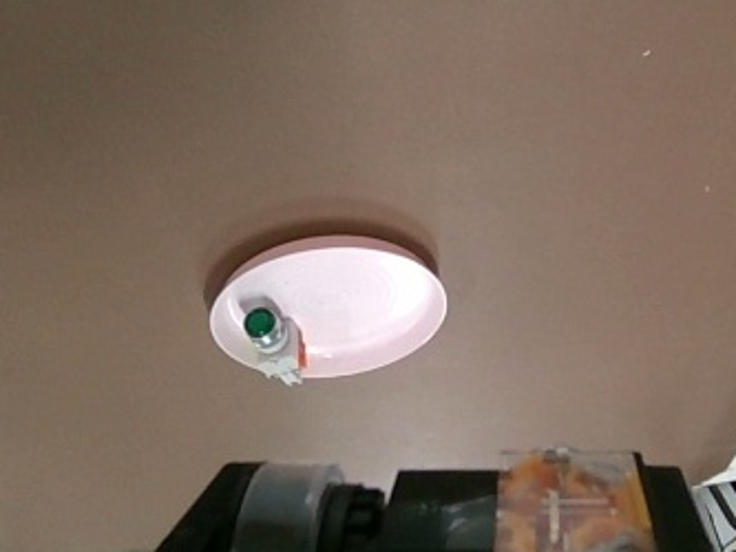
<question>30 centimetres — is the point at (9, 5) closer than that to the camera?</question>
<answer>no</answer>
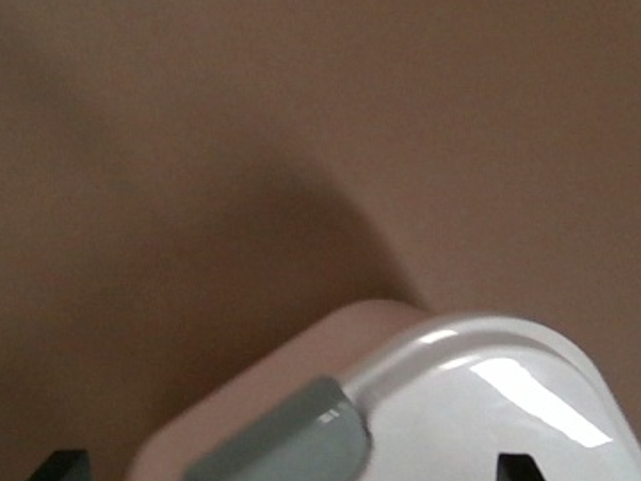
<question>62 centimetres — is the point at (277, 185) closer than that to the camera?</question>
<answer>yes</answer>
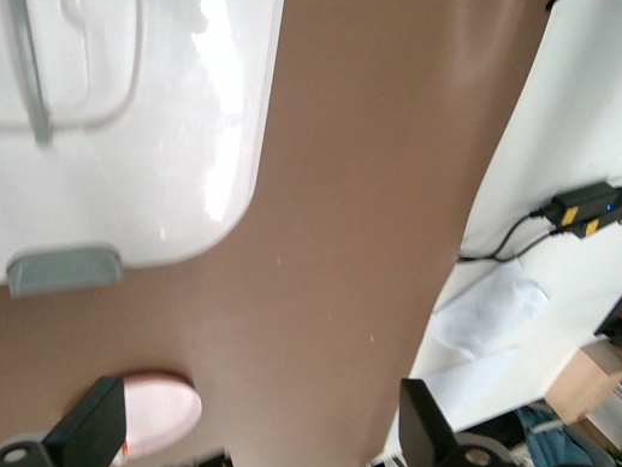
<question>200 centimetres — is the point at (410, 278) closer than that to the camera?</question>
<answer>yes</answer>
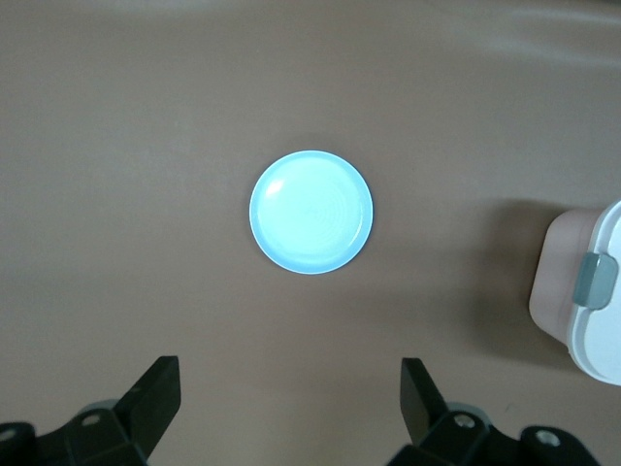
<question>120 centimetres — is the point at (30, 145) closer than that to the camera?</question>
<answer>yes</answer>
